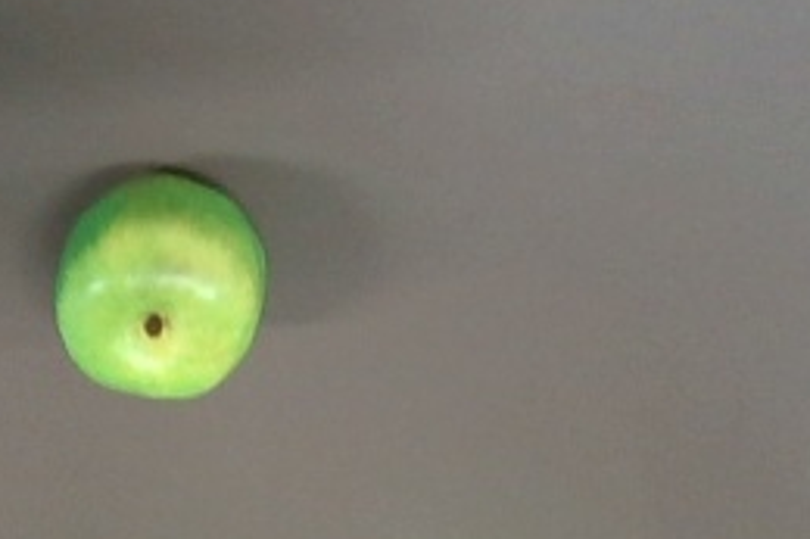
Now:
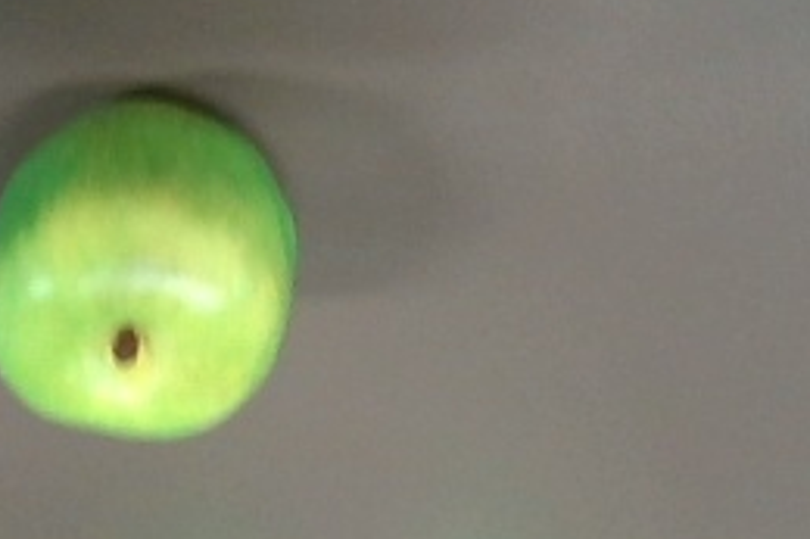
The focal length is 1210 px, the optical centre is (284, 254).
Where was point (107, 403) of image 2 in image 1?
[140, 368]
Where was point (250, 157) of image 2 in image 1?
[233, 208]
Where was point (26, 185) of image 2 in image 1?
[87, 223]
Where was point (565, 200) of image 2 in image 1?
[451, 243]
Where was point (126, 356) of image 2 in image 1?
[154, 332]
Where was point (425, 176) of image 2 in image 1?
[354, 227]
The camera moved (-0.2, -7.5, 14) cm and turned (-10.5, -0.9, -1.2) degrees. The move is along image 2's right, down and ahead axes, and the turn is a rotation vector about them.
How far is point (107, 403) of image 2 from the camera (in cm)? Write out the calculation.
In image 1: (140, 368)
Lens distortion: small
Corrected for the turn = (140, 368) rotated by (10.5, 0.9, 1.2) degrees = (159, 143)
Parallax in y = 143 - 403 = -260 px
Pixels from centre = 143 - 254 = -111 px
Depth = (focal length · move down - pixels from centre · move ahead) / parallax = (1210 · (-7.5) - (-111) · 14) / (-260) = (-9075 - (-1554)) / (-260) = -7521 / (-260) = 28.9 cm
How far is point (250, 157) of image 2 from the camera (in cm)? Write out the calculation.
In image 1: (233, 208)
Lens distortion: small
Corrected for the turn = (233, 208) rotated by (10.5, 0.9, 1.2) degrees = (254, -19)
Parallax in y = -19 - 157 = -176 px
Pixels from centre = -19 - 254 = -273 px
Depth = (focal length · move down - pixels from centre · move ahead) / parallax = (1210 · (-7.5) - (-273) · 14) / (-176) = (-9075 - (-3822)) / (-176) = -5253 / (-176) = 29.8 cm
